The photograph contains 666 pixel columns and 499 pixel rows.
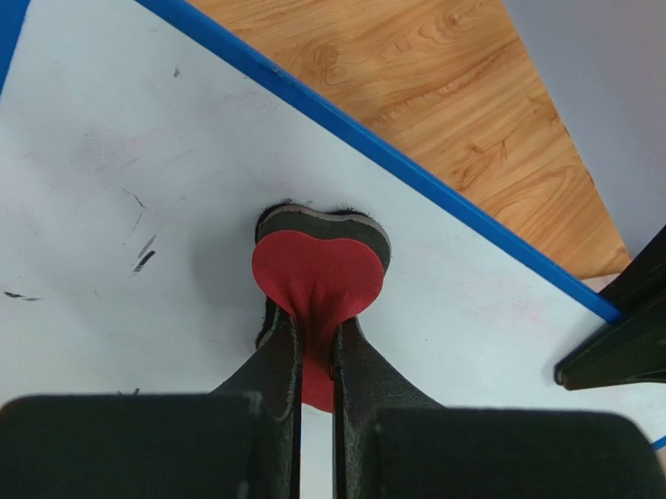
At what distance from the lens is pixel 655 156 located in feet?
1.599

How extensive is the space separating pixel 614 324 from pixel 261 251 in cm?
13.2

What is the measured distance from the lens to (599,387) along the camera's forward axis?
17.6cm

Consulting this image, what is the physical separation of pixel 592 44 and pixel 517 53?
0.282 ft

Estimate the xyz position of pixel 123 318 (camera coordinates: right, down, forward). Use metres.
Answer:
(-0.071, 0.023, 0.150)

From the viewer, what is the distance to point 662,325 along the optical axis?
152 millimetres

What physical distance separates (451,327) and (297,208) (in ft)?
0.239

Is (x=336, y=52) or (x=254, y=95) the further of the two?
(x=336, y=52)

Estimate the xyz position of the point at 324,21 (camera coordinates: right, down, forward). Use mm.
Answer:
(-7, -176, 347)

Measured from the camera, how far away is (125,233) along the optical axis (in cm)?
13.4

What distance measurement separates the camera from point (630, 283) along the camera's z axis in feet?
0.535

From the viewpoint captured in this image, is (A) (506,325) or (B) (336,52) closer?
(A) (506,325)

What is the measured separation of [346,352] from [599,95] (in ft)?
1.697

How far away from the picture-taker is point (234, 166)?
12.5 cm

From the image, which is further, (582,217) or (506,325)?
(582,217)

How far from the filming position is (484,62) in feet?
1.419

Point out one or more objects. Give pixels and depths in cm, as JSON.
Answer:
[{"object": "red heart-shaped eraser", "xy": [319, 273], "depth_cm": 12.0}]

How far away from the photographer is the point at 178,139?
4.73 inches
